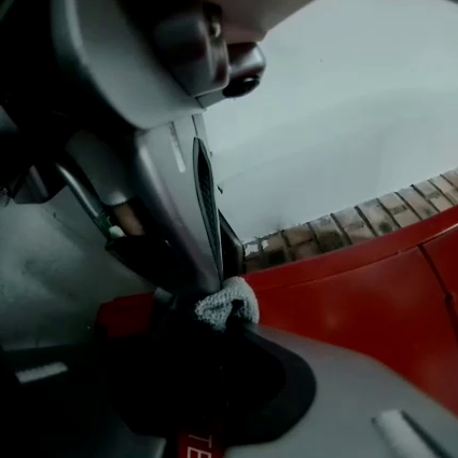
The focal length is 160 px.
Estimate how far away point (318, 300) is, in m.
0.087
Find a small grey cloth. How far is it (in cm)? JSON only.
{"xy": [225, 301], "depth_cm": 7.9}
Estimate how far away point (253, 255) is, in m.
0.380
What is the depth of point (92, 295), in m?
0.193
